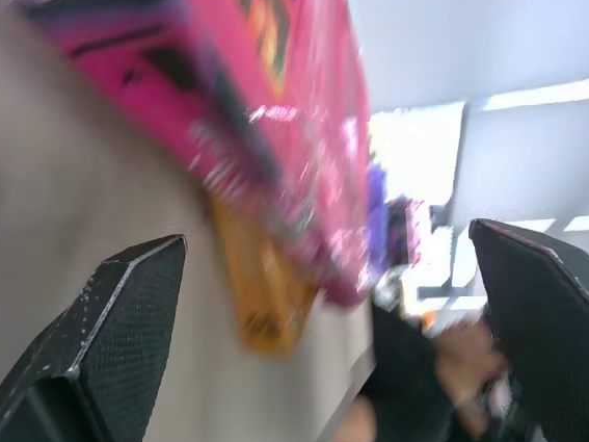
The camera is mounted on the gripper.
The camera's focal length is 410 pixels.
Query: How far back is the spot at (77, 129) relative to the spot at (70, 9), as seen by the camera? (in cm) Number only.
Result: 3.0
Query: I'd like the distance from the camera to the spot at (50, 260). (in cm) Number only.
Result: 8.5
Query: Find the distance between the spot at (139, 360) and the camera. (in cm) Number only.
Result: 7.3
Query: Less than 38 centimeters from the camera: is that where the spot at (327, 3) is? Write 1 for yes and 0 for no.
Result: 1
Query: How far off is the spot at (70, 9) from the spot at (139, 360)? (in cm) Number only.
Result: 6.0
Query: Which is farther away in this picture, the spot at (11, 109) or the spot at (238, 239)?
Result: spot at (238, 239)
